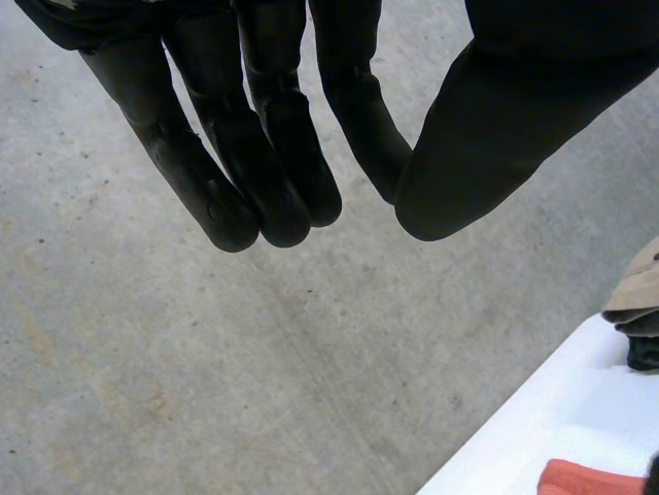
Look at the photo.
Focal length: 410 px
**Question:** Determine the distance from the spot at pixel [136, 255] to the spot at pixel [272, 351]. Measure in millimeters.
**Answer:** approximately 290 millimeters

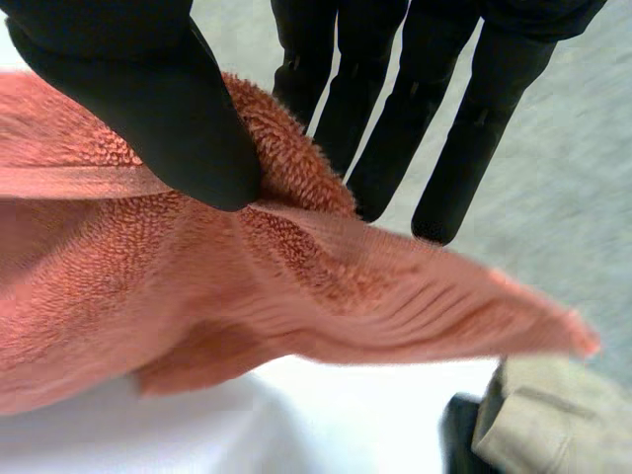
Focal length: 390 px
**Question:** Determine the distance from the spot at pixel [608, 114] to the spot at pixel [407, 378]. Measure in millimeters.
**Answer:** approximately 432 millimeters

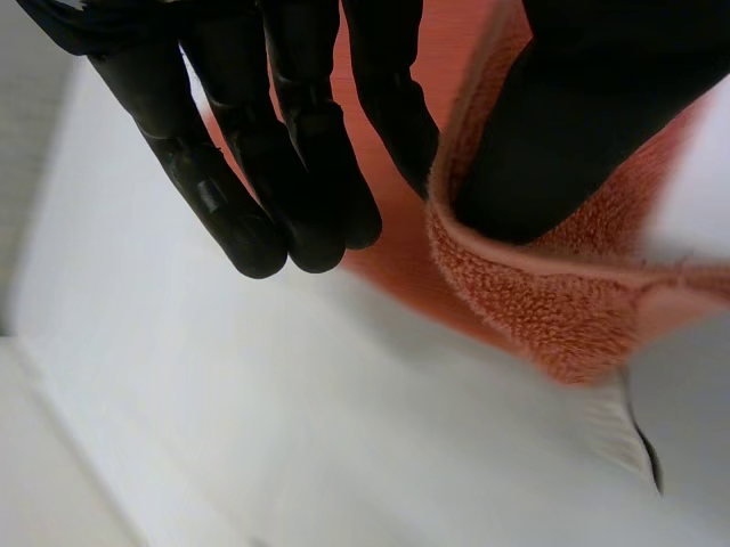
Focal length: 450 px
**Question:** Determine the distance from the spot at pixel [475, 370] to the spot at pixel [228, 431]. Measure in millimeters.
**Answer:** approximately 159 millimeters

